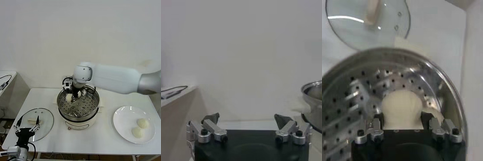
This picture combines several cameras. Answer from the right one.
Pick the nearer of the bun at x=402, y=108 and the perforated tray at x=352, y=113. the bun
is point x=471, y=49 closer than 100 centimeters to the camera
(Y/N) Y
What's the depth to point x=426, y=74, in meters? 0.310 meters
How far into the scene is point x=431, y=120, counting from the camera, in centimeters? 20.0 centimeters
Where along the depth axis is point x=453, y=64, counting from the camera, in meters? 0.580 meters
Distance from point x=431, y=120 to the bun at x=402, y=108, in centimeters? 4.8 centimeters
